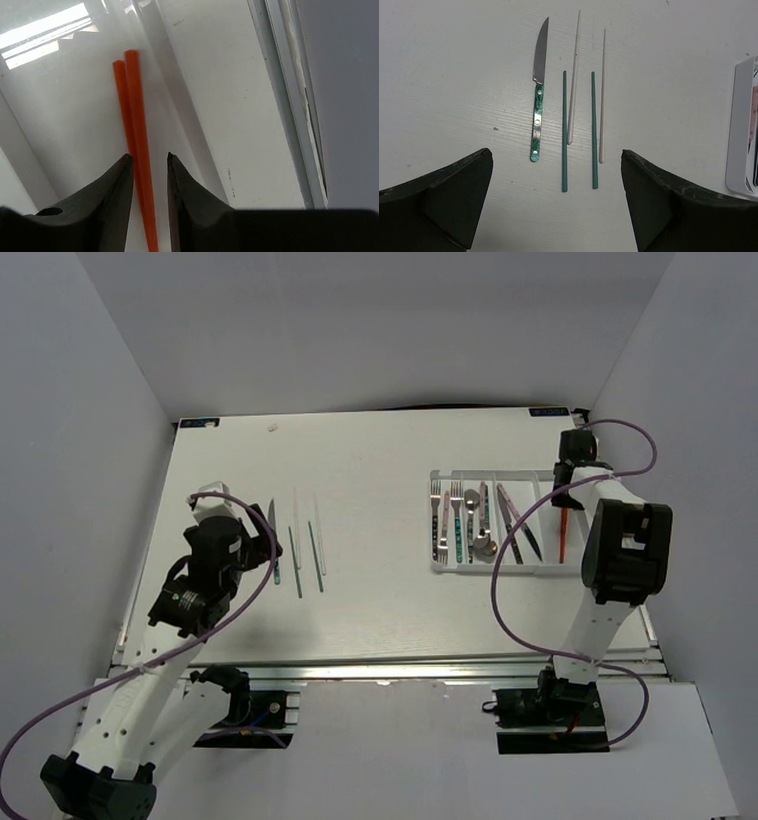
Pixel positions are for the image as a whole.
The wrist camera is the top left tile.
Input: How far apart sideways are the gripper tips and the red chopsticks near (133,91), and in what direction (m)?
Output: The sideways correction needed to align the end effector with the red chopsticks near (133,91) is 0.011 m to the left.
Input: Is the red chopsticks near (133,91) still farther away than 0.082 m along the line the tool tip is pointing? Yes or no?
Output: No
